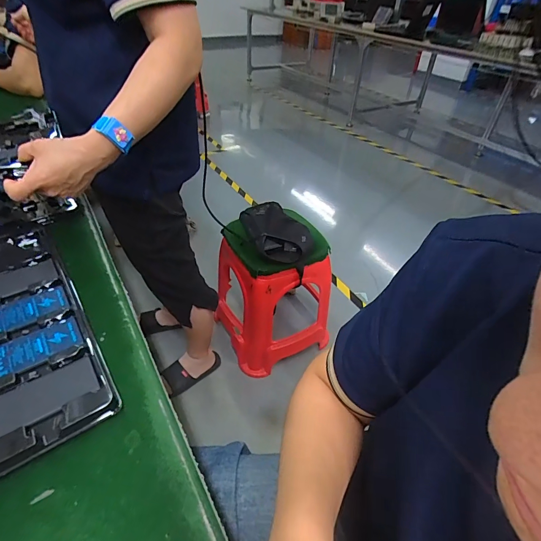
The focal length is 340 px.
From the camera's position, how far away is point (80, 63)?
53.8 centimetres

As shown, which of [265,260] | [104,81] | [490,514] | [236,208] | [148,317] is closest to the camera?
[490,514]

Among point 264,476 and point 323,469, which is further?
point 264,476

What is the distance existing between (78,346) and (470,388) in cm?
34.3

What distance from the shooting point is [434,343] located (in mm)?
222

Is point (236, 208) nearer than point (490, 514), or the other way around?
point (490, 514)

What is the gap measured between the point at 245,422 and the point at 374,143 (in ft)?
6.890

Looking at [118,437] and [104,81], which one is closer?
[118,437]

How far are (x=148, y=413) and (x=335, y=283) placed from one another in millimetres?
1229

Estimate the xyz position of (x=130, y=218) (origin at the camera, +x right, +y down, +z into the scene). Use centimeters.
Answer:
(-29.0, -10.8, 70.2)

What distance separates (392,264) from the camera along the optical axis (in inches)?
100.17

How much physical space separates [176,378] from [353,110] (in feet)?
7.364

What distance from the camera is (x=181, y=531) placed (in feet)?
0.815

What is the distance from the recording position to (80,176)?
465 mm

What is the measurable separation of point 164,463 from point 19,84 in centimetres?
114.6

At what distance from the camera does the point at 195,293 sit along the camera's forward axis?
924 mm

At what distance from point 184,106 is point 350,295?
102.9 centimetres

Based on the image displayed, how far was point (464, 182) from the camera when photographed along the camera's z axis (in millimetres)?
1993

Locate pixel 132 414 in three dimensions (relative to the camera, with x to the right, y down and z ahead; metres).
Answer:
(-0.127, 0.132, 0.311)

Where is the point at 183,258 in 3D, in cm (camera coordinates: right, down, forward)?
(-21.7, -3.0, 84.6)

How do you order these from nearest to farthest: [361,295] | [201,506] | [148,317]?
[201,506] < [148,317] < [361,295]

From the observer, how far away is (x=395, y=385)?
260 mm

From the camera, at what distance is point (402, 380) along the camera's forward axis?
0.250 m
